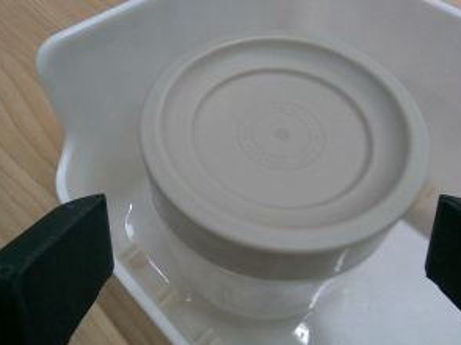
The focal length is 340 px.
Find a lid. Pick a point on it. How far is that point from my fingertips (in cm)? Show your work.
Where the fingertips would meet: pixel (264, 207), depth ≈ 11.2 cm
Lid: pixel (286, 134), depth ≈ 9.8 cm
Ahead = object depth − fingertip depth = 9.8 − 11.2 = -1.4 cm
Right of the fingertips ≈ 0.5 cm
Down from the fingertips ≈ -2.2 cm
Distance = √(ahead² + right² + down²) = √((-1.4)² + 0.5² + (-2.2)²) = 2.7 cm
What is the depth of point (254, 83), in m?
0.108
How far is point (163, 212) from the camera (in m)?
0.089
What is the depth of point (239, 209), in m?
0.082
